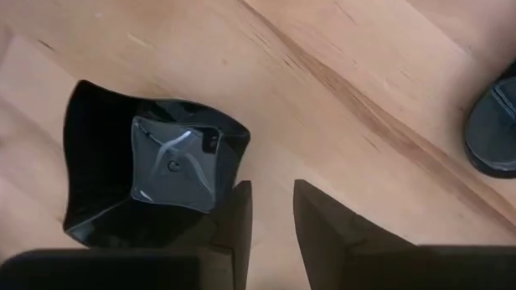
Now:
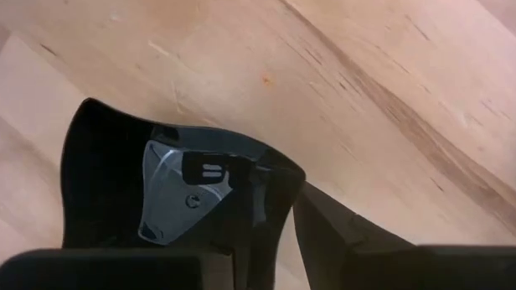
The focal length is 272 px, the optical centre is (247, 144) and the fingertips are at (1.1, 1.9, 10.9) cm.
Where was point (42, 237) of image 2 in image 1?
[52, 203]
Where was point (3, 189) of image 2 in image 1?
[18, 165]
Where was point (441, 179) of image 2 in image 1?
[372, 136]
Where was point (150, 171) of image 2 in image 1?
[138, 143]
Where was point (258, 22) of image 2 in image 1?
[216, 14]
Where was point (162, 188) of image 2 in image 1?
[149, 157]
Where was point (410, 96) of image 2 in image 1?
[343, 69]
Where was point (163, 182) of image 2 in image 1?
[150, 152]
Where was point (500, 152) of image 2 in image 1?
[417, 111]
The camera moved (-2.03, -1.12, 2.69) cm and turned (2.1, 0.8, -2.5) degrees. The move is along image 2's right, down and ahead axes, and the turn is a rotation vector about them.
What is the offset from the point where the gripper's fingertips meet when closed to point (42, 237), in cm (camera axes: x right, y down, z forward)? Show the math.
Same point in image 1: (52, 203)
Lens distortion: small
Without the rotation = (52, 203) rotated by (-2.1, -0.8, 2.5) degrees = (42, 205)
Shift in y = 205 - 237 = -32 px
Pixels from centre = 205 - 144 = 61 px
Depth = (focal length * move down - pixels from centre * move ahead) / shift = (272 * (-1.12) - 61 * 2.69) / (-32) = (-304.64 - 164.09) / (-32) = -468.73 / (-32) = 14.6 cm
Right of the camera = (x - centre x) * depth / focal length = (42 - 247) * 14.6 / 272 = -11.0 cm
Down from the camera = (y - centre y) * depth / focal length = (237 - 144) * 14.6 / 272 = 5.0 cm
Offset = (right, down, depth) - fingertips = (-11.0, 5.0, 14.6) - (1.1, 1.9, 10.9) = (-12.1, 3.1, 3.7) cm
Would the fingertips close on that exact spot? no
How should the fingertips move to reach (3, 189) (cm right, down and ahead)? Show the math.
Same point in image 1: (18, 165)
Lens distortion: small
Without the rotation = (18, 165) rotated by (-2.1, -0.8, 2.5) degrees = (10, 165)
Shift in y = 165 - 189 = -24 px
Pixels from centre = 165 - 144 = 21 px
Depth = (focal length * move down - pixels from centre * move ahead) / shift = (272 * (-1.12) - 21 * 2.69) / (-24) = (-304.64 - 56.49) / (-24) = -361.13 / (-24) = 15.0 cm
Right of the camera ~ -13.6 cm
Down from the camera ~ 2.5 cm
Offset = (right, down, depth) - fingertips = (-13.6, 2.5, 15.0) - (1.1, 1.9, 10.9) = (-14.7, 0.6, 4.1) cm
Would the fingertips close on that exact spot? no
